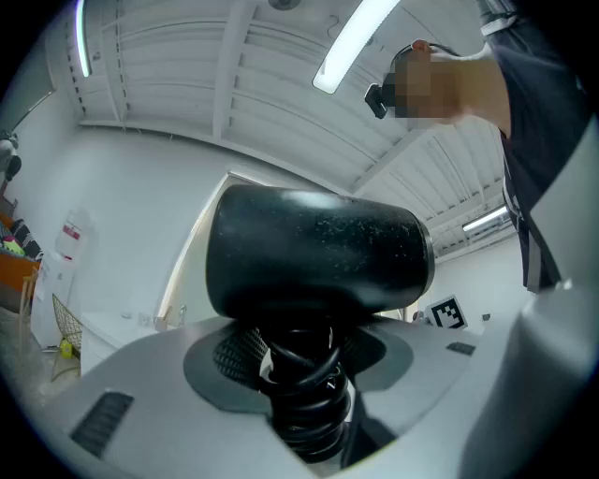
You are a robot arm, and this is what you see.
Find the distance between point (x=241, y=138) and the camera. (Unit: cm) 153 cm
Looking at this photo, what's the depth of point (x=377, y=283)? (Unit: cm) 7 cm
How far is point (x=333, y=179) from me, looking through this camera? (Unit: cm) 201 cm
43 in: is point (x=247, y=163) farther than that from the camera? Yes
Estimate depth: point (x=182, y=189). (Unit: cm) 121 cm
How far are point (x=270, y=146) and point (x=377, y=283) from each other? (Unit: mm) 2105 mm
